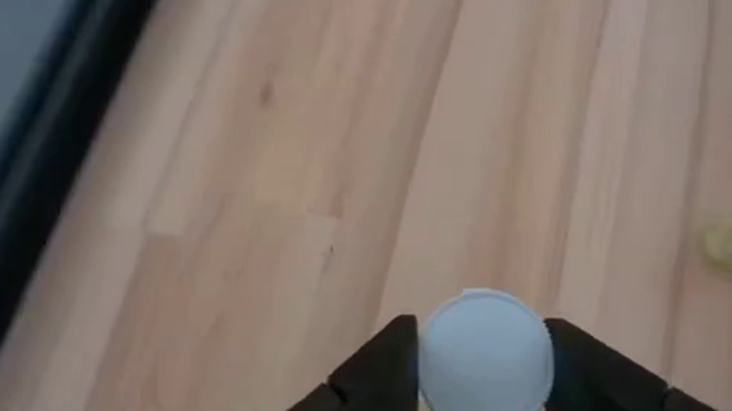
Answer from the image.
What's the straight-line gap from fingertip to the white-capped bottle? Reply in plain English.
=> The separation between the fingertips and the white-capped bottle measures 14 mm.
